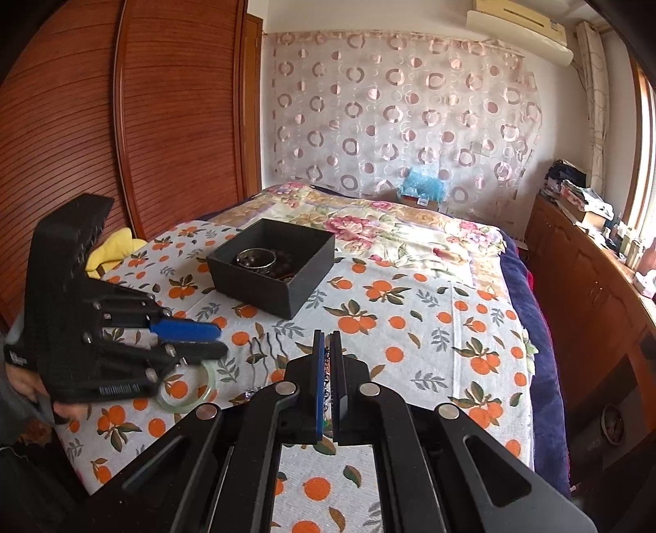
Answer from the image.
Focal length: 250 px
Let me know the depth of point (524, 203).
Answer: approx. 59.7 in
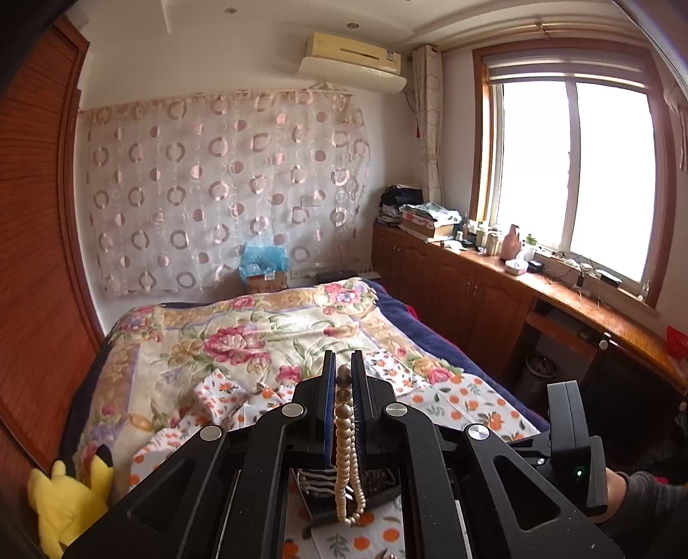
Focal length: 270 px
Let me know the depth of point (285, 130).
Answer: approx. 65.4 in
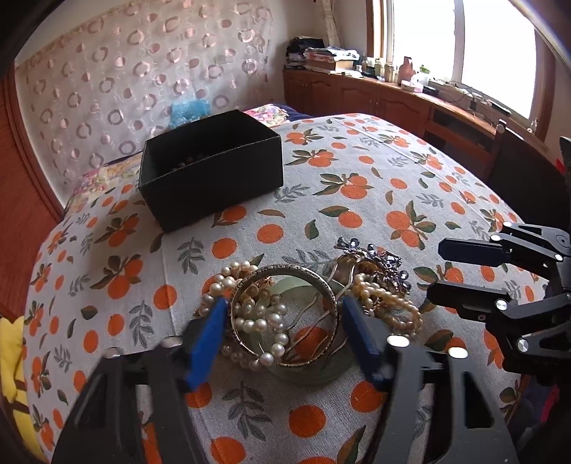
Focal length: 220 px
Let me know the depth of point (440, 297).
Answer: approx. 4.2 in
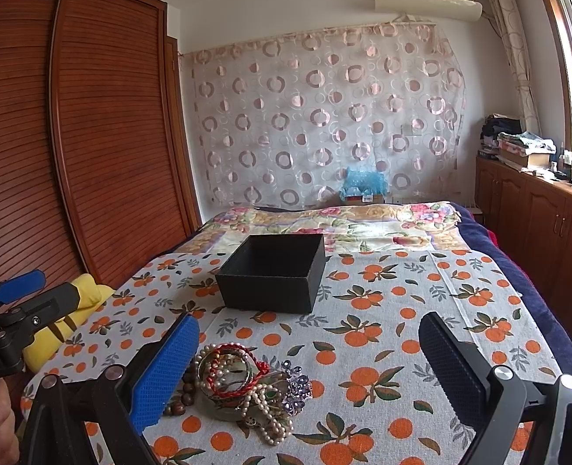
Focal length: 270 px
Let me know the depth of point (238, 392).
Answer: approx. 8.4 in
